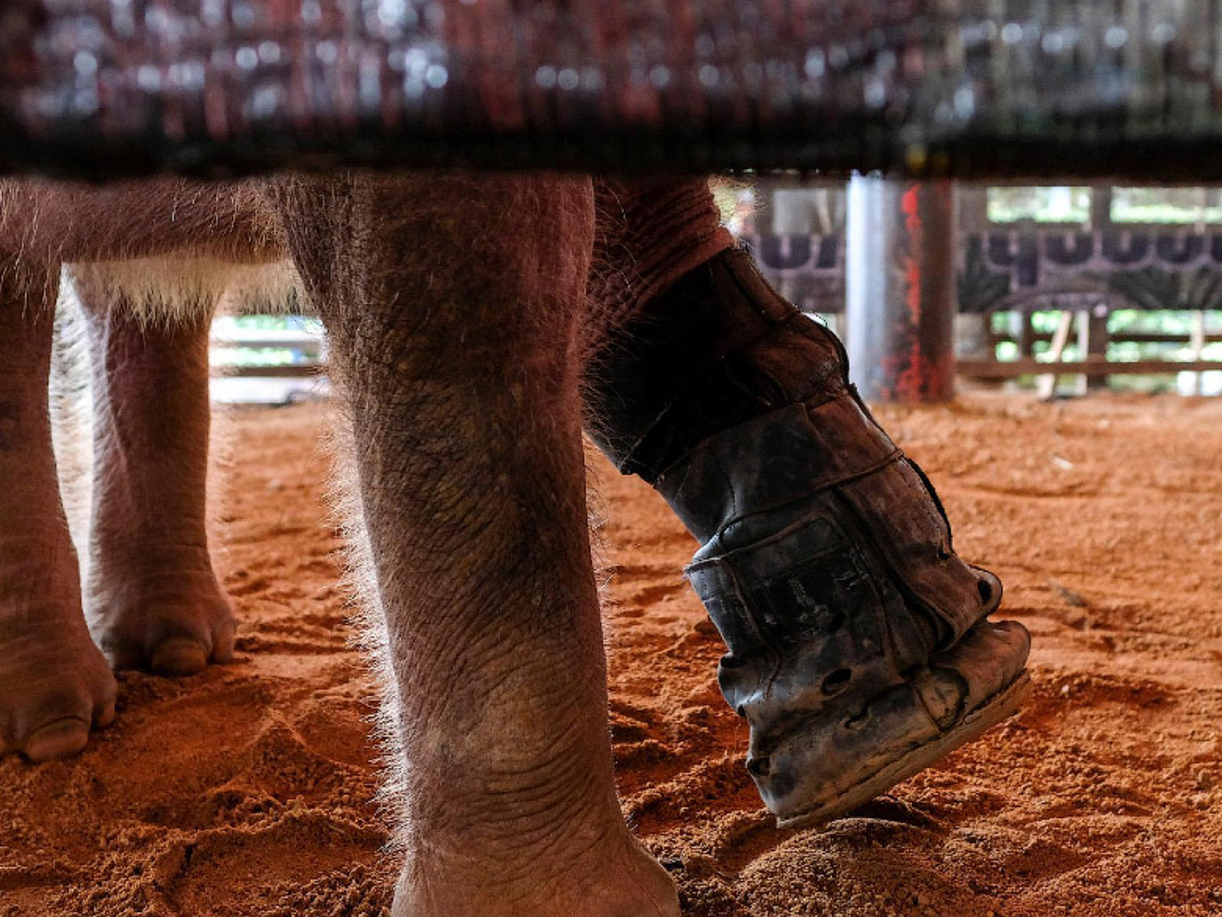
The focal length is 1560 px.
Operator: need distance the metal pole near (903,289) to the prosthetic boot near (806,546)
Robot: 274.0 cm
Operator: Checking: how far is the metal pole near (903,289) from my camera right now?
Robot: 359.4 cm
Operator: If I'm looking through this camera, how far away is point (885,27)?
Robot: 43.7 cm
Operator: Depth of the prosthetic boot near (806,546) minus depth of point (126,141)?
Robot: 48.2 cm
Operator: Please report the distance between the lens and point (246,66).
Robot: 43.9 cm
